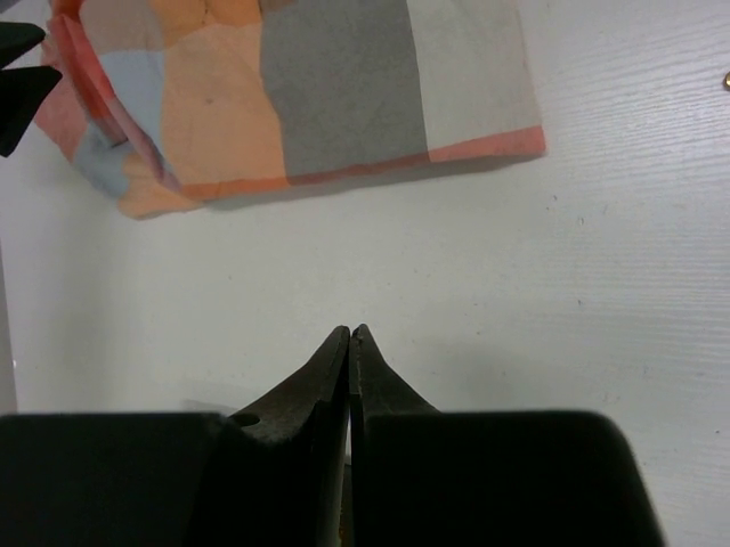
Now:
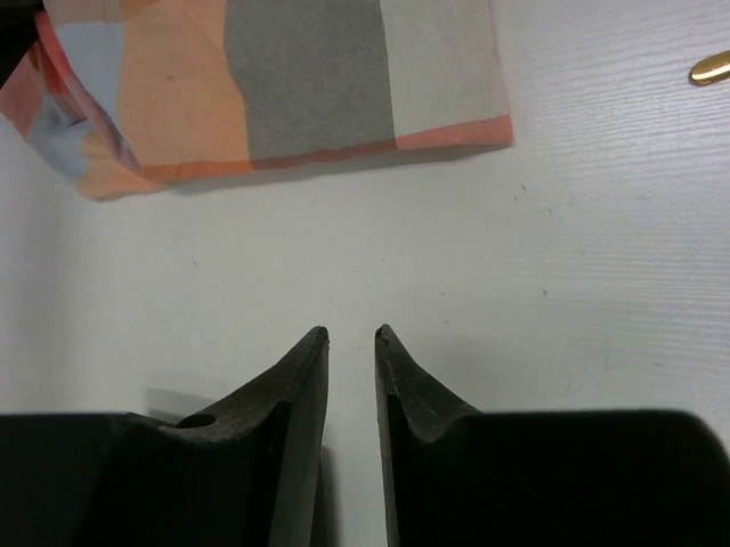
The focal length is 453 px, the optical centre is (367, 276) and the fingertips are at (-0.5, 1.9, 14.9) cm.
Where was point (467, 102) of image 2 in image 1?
[499, 115]
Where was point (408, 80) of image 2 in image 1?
[440, 95]
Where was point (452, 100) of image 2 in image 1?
[483, 113]
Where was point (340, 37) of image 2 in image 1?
[372, 56]
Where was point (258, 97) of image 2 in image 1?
[293, 116]
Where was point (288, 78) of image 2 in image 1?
[321, 97]
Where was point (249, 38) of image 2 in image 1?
[284, 60]
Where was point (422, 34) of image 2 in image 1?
[453, 50]
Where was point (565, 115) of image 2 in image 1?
[596, 125]
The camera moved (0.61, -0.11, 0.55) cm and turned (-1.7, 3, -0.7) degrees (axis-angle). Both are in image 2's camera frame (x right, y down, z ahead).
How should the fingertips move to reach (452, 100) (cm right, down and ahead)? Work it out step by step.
Same point in image 1: (483, 113)
Lens distortion: small
With the camera's turn undone = (483, 113) rotated by (1.7, -3, 0.7) degrees = (461, 101)
Disparity in x = 461 - 452 = 9 px, too small to triangulate
Depth ≈ 23.7 cm
Right of the camera = (x - centre x) × depth / focal length = (452 - 367) × 23.7 / 453 = 4.4 cm
Down from the camera = (y - centre y) × depth / focal length = (100 - 276) × 23.7 / 453 = -9.2 cm
Offset = (right, down, depth) - fingertips = (4.4, -9.2, 23.7) - (-0.5, 1.9, 14.9) = (4.9, -11.1, 8.8) cm
Would the fingertips close on that exact spot? no
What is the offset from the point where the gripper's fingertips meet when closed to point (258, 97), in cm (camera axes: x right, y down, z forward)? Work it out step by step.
Same point in image 1: (293, 116)
Lens distortion: small
With the camera's turn undone = (293, 116) rotated by (1.7, -3, 0.7) degrees = (270, 98)
Disparity in x = 270 - 258 = 12 px
Pixels from centre = 270 - 367 = -97 px
Depth = (focal length × move right - pixels from centre × move ahead) / disparity = (453 × 0.61 - (-97) × 0.55) / 12 = (276.33 - (-53.35)) / 12 = 329.68 / 12 = 27.5 cm
Right of the camera ≈ -6.6 cm
Down from the camera ≈ -11.0 cm
Offset = (right, down, depth) - fingertips = (-6.6, -11.0, 27.5) - (-0.5, 1.9, 14.9) = (-6.1, -12.9, 12.6) cm
Would the fingertips close on that exact spot? no
